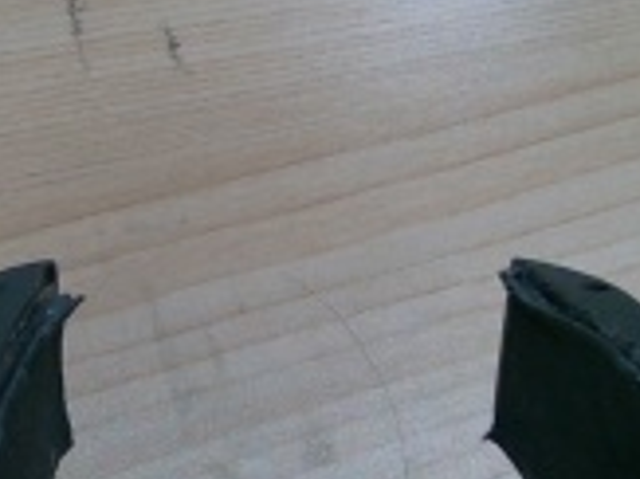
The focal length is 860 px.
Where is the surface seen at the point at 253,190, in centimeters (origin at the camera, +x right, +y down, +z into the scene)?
(-1.4, -1.0, 17.8)

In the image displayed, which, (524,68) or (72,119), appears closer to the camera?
(72,119)

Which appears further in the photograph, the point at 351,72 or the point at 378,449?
the point at 351,72

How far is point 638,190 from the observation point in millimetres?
191

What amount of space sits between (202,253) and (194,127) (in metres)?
0.033

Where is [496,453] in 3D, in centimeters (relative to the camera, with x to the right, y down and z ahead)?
(3.0, 3.7, 15.3)

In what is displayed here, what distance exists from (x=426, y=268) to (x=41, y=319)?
98 millimetres

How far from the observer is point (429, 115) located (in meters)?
0.196

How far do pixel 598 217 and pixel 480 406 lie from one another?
5.2 centimetres

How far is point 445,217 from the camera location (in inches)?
7.10

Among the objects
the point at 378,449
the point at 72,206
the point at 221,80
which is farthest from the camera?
the point at 221,80

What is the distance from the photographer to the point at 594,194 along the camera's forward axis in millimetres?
189

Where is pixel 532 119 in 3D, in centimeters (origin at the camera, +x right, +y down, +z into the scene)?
(4.6, -2.6, 19.9)

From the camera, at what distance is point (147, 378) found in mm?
151

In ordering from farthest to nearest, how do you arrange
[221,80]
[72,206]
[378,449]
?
[221,80] → [72,206] → [378,449]

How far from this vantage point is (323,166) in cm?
18.4

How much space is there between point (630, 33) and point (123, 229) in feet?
0.433

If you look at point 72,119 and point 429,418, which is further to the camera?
point 72,119

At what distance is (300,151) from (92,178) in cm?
4.5

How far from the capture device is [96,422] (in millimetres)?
145

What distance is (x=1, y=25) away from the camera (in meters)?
0.196

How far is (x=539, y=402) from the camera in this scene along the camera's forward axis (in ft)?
0.312

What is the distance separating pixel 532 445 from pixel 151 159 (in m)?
0.108
